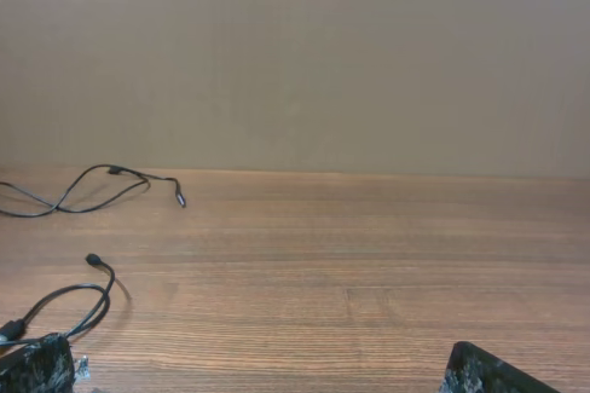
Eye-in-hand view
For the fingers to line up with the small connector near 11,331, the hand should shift 20.6 cm left.
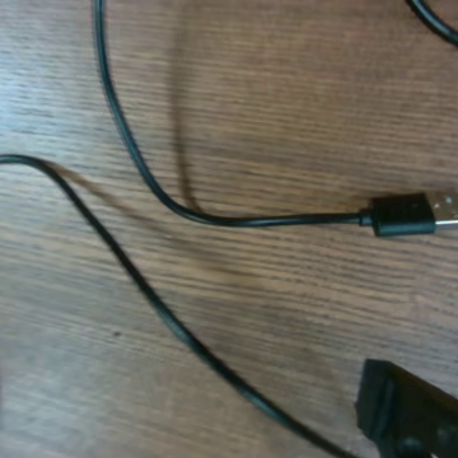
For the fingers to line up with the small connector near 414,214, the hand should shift 7.3 cm right.
